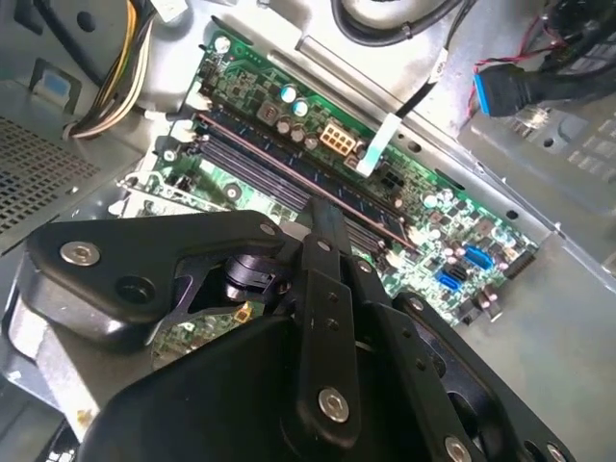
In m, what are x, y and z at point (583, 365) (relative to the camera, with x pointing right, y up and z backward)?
(0.144, -0.070, -0.196)

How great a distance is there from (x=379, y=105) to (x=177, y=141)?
4.76 inches

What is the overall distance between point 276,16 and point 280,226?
132 mm

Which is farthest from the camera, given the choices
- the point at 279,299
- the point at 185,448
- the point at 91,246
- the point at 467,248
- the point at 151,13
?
the point at 467,248

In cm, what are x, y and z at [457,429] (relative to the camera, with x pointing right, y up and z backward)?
(2.7, -3.6, -6.8)

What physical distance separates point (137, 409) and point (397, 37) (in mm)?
206

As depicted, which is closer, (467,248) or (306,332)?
(306,332)

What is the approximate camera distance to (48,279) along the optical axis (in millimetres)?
63

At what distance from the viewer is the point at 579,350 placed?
0.201 metres

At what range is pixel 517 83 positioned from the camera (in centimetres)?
16.3

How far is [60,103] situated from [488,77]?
24.1cm

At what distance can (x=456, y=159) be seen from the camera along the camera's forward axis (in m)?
0.238

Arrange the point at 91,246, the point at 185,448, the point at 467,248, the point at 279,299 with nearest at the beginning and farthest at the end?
the point at 185,448
the point at 91,246
the point at 279,299
the point at 467,248

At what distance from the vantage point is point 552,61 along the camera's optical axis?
161 millimetres

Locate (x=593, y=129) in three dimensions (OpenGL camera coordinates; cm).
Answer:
(10.2, 3.6, -13.4)

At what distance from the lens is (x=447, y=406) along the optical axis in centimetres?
7.3

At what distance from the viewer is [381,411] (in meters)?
0.073

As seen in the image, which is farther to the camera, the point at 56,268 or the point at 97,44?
the point at 97,44

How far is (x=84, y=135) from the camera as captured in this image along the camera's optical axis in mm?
215

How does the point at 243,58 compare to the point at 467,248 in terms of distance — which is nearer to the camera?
the point at 243,58

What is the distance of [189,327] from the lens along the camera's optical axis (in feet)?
0.990

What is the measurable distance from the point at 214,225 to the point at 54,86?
0.649 ft
